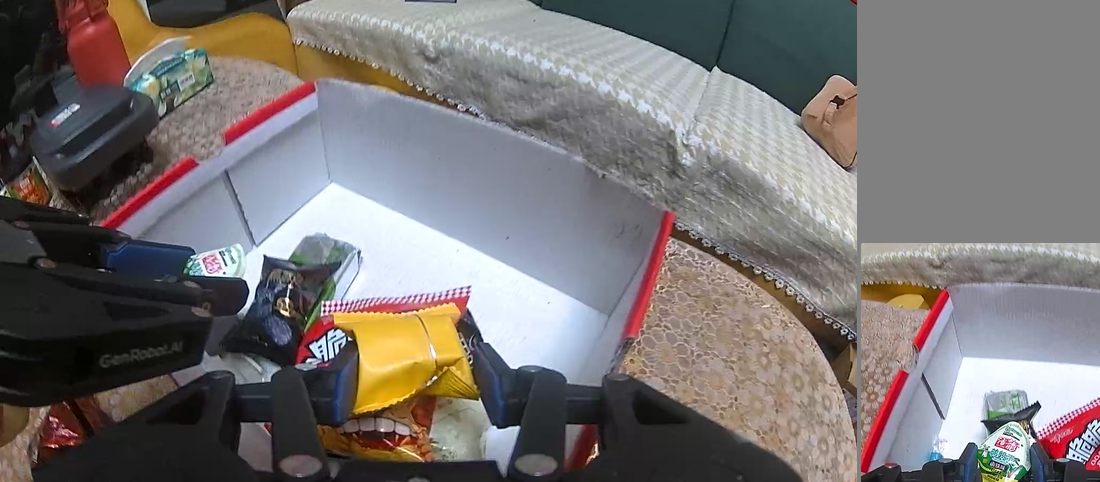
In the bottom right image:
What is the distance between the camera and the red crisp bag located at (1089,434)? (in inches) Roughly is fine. 7 inches.
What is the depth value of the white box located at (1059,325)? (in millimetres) 267 millimetres.
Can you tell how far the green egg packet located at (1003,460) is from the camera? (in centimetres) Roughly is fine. 13 centimetres.
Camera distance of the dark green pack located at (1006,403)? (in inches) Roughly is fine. 10 inches.
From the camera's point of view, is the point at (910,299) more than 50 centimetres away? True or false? True.
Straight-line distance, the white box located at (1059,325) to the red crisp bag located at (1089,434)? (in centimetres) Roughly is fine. 13 centimetres.
